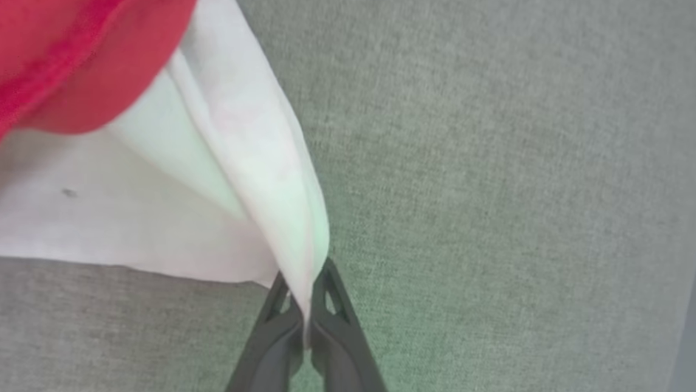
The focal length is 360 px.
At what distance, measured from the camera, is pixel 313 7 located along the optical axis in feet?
0.451

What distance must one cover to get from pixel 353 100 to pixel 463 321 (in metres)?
0.102

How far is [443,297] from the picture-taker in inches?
6.15

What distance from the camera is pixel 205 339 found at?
0.118 metres

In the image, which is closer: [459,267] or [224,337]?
[224,337]

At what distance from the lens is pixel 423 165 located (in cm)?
15.4

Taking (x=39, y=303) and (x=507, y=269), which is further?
(x=507, y=269)

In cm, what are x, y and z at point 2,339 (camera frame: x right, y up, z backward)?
(-10.8, -4.5, -9.9)

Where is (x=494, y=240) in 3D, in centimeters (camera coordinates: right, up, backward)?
(6.2, -1.9, -16.5)

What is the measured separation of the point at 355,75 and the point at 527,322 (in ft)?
0.421

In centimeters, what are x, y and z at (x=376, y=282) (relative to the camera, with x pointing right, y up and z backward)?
(1.1, -3.4, -14.4)

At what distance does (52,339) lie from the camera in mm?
104

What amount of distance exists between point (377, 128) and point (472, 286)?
7.8 centimetres

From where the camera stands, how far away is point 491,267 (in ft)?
0.540

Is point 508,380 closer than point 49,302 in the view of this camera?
No

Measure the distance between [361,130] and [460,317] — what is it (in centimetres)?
8.8

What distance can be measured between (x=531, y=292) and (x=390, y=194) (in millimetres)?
79

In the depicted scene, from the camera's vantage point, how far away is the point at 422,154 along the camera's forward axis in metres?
0.153

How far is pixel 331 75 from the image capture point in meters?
0.140

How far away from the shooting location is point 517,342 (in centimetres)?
16.7
